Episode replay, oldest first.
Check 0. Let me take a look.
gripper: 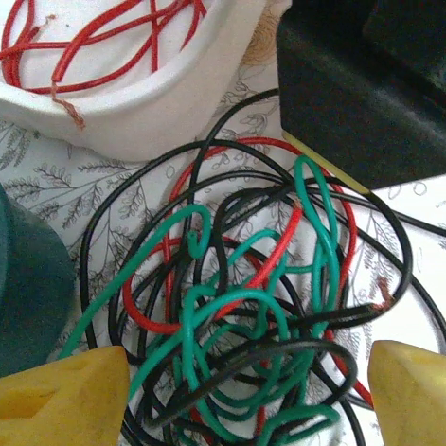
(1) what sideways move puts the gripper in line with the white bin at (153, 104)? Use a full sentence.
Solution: Lining my fingers up with the white bin at (153, 104) takes a sideways move of 1.3 inches left.
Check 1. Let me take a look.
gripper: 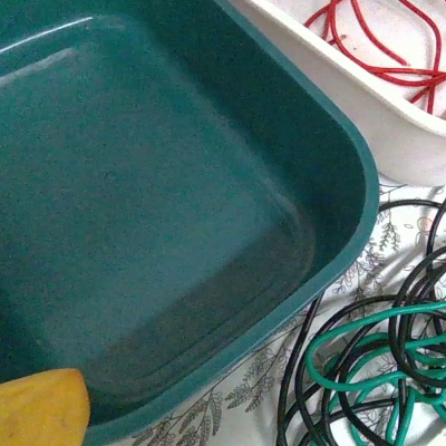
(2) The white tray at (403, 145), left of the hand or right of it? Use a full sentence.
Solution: To bring the tool in line with the white tray at (403, 145), nudge it right.
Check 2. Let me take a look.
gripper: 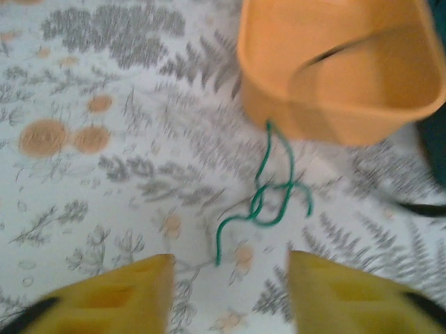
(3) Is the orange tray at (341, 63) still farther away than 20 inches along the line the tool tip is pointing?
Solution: No.
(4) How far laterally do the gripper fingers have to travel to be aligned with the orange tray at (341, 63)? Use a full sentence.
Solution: The lateral offset of the orange tray at (341, 63) from the gripper fingertips is 4.9 inches right.
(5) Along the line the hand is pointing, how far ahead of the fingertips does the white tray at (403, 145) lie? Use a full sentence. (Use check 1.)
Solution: Only counting the approach direction, the white tray at (403, 145) is forward of the fingertip plane by 5.0 inches.
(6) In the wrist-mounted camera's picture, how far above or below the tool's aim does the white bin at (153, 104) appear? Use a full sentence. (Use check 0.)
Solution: The vertical component of the white bin at (153, 104)'s offset from the gripper axis, in the wrist image, is 2.2 inches up.
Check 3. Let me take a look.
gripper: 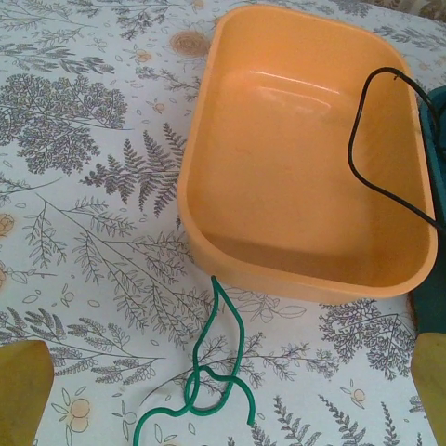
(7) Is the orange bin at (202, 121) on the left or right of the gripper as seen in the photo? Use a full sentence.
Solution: Measured against the claw, the orange bin at (202, 121) lies left.
